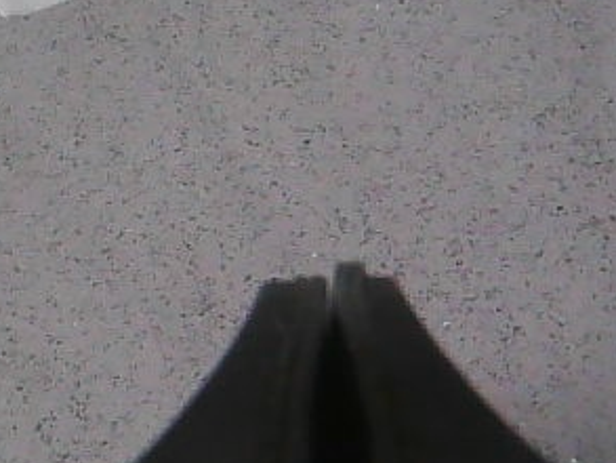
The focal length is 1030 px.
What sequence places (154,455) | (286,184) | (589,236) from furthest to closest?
1. (286,184)
2. (589,236)
3. (154,455)

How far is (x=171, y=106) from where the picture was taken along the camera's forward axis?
59.1 centimetres

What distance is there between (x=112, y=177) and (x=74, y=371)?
0.363 feet

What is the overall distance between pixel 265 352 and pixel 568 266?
15.30 inches

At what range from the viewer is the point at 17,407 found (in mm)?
536

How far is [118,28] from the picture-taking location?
63.1 centimetres

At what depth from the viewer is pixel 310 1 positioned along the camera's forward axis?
59.1 centimetres

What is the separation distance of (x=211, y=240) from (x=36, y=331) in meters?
0.103

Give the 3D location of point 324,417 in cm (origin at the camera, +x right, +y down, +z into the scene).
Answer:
(0.2, 1.9, 10.9)

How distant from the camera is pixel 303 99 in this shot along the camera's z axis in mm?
561

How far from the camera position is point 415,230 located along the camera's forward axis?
19.88 inches

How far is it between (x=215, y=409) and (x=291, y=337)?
0.017 m

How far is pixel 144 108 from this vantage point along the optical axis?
0.597 m

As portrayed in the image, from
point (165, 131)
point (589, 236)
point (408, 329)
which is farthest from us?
point (165, 131)

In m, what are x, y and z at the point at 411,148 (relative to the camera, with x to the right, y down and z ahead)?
(0.053, -0.042, 0.525)

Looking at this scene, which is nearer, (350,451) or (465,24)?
(350,451)

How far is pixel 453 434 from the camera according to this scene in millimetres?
85

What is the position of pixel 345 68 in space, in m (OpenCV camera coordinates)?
(0.021, -0.090, 0.562)

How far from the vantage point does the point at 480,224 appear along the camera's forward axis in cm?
49.4

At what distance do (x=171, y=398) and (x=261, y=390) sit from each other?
425mm

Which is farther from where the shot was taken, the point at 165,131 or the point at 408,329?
the point at 165,131

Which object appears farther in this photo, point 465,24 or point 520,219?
point 465,24

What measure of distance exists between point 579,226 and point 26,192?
0.312 metres
